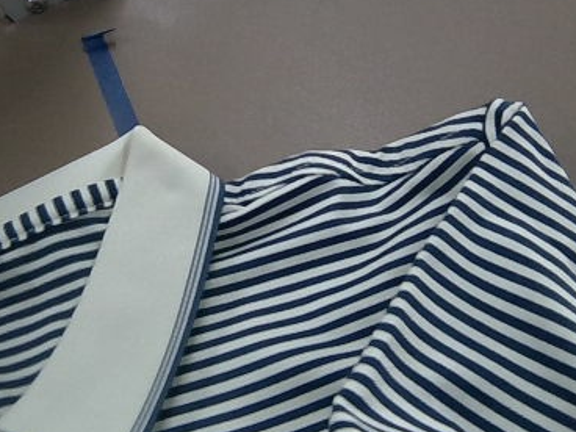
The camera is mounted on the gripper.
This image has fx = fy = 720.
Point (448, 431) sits 21.3 cm from the camera.
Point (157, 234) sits 26.1 cm from the camera.
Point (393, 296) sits 24.7 cm from the camera.
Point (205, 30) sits 33.3 cm from the camera.
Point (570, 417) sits 20.5 cm from the camera.
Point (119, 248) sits 26.1 cm from the camera.
